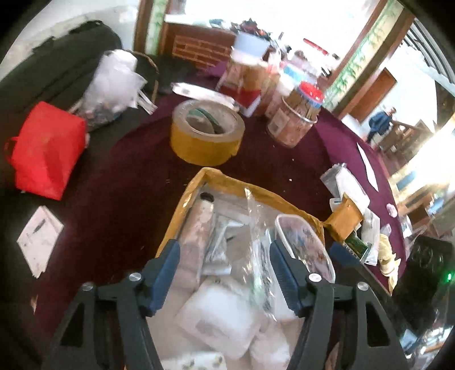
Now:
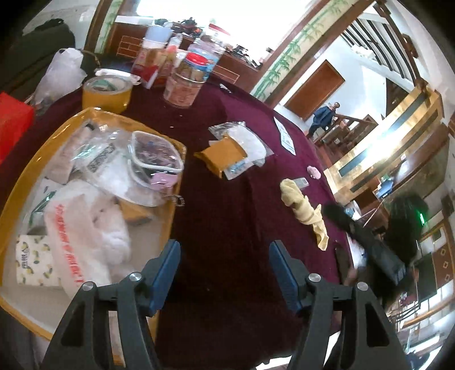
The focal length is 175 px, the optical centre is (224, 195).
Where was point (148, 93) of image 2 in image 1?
[249, 123]
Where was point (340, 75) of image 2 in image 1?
[393, 76]
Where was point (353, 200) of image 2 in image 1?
[406, 215]
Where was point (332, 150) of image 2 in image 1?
[388, 157]
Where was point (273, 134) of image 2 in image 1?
[361, 168]
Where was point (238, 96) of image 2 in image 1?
[324, 119]
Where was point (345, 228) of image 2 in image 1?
moved
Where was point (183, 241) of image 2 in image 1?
hidden
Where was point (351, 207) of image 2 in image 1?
[404, 223]
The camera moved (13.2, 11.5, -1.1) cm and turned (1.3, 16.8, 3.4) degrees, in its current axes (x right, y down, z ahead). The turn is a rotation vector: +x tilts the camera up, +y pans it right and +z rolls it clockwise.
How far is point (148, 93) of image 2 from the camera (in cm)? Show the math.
In image 1: (249, 123)
Lens distortion: too large to triangulate
Depth by eye ~ 34.8 cm
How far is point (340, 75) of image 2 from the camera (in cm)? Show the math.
In image 1: (393, 76)
Lens distortion: too large to triangulate
Depth by eye ~ 307.0 cm
